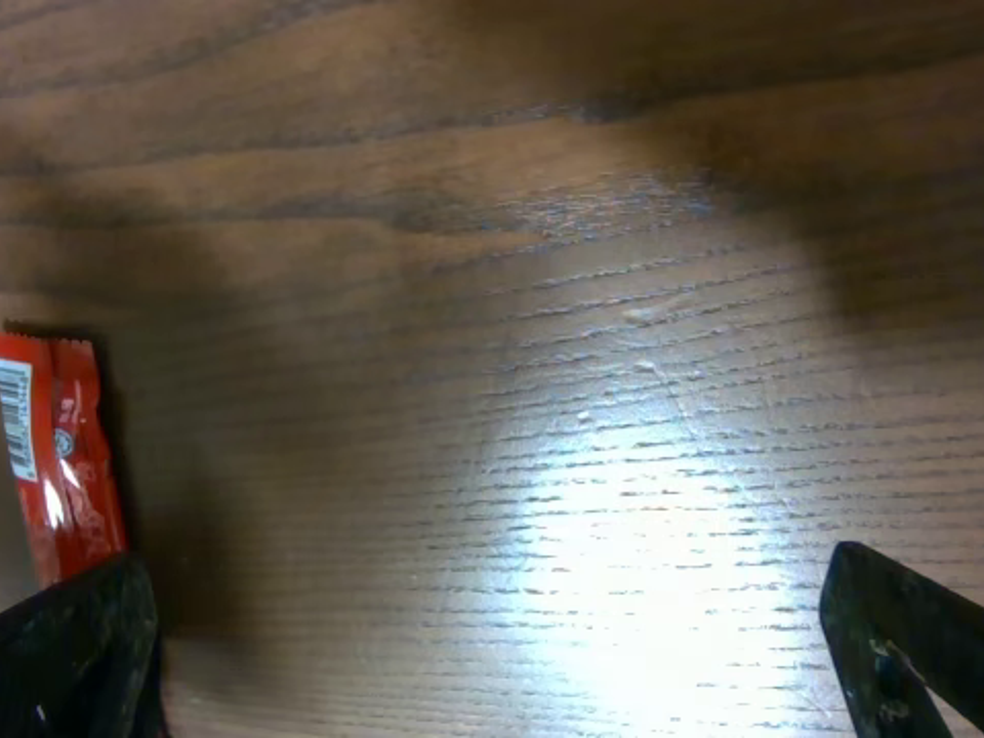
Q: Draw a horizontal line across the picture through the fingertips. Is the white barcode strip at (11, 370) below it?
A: no
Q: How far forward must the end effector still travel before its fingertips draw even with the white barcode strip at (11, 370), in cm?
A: 8.5
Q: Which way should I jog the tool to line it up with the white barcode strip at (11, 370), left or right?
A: left
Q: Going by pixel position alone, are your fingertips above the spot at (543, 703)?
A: yes
